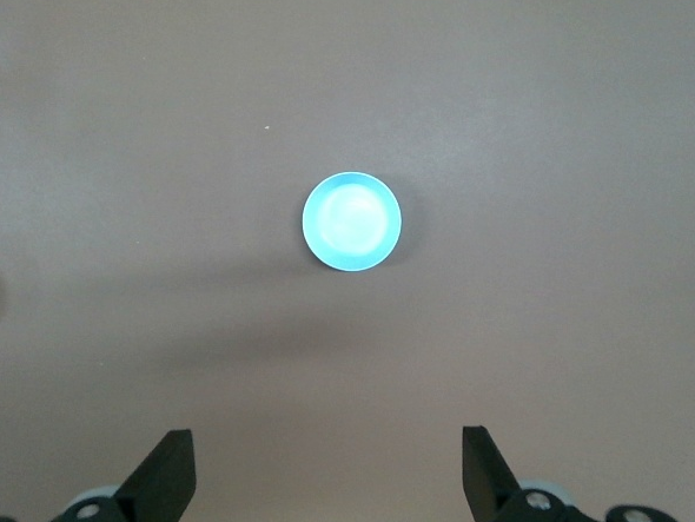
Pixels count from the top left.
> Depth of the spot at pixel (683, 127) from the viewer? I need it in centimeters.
56.3
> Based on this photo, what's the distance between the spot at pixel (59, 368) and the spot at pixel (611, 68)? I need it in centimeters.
83.3
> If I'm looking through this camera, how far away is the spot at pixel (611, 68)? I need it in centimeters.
55.9
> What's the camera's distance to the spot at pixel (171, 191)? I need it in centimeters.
60.1
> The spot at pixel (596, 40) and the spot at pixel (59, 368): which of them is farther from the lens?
spot at pixel (59, 368)
